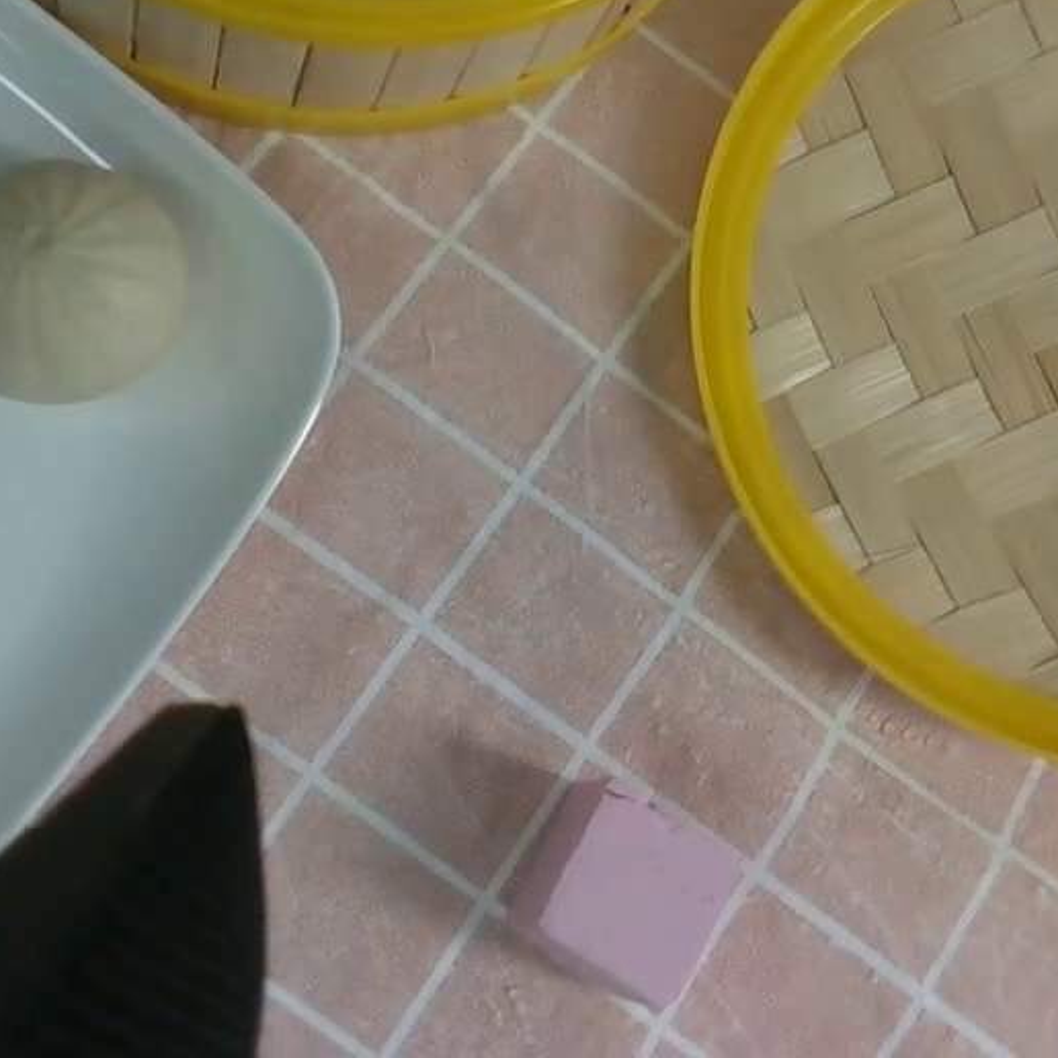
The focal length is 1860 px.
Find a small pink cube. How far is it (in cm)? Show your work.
Location: (632, 870)
Edges: (534, 847), (710, 935)
Size in the image = √((710 − 534)² + (935 − 847)²) = 197 px
Physical size ≈ 4.3 cm
Distance from the camera = focal length × physical size / size in the image = 1860 × 4.3 / 197 = 40.6 cm
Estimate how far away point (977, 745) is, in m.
0.454
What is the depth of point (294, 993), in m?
0.400
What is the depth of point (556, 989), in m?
0.414
